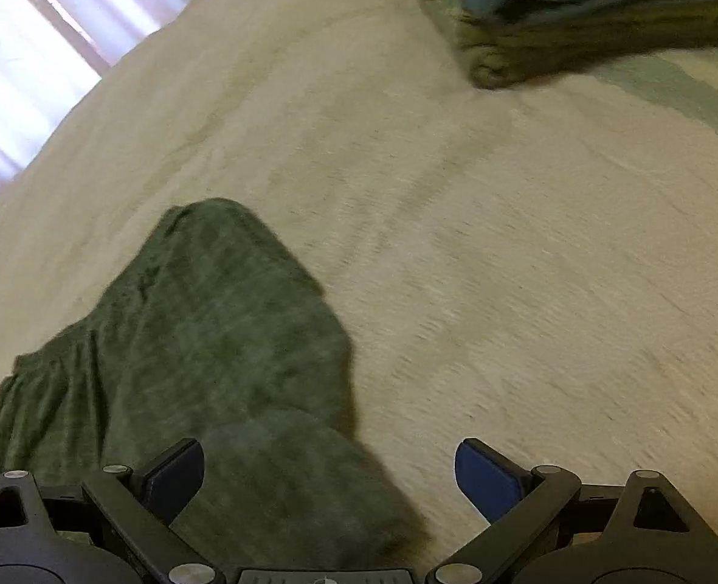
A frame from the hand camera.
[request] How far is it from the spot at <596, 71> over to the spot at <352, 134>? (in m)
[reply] About 0.175 metres
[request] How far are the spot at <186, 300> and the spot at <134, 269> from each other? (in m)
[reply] About 0.088 metres
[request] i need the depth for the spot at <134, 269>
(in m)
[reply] About 0.332 metres
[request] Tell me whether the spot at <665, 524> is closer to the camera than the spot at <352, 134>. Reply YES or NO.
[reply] YES
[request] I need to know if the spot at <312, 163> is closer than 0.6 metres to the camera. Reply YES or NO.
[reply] YES
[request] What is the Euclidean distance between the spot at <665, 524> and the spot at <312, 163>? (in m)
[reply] About 0.286 metres
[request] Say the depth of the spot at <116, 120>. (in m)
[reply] About 0.562 metres
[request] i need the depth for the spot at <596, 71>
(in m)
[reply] About 0.245 metres
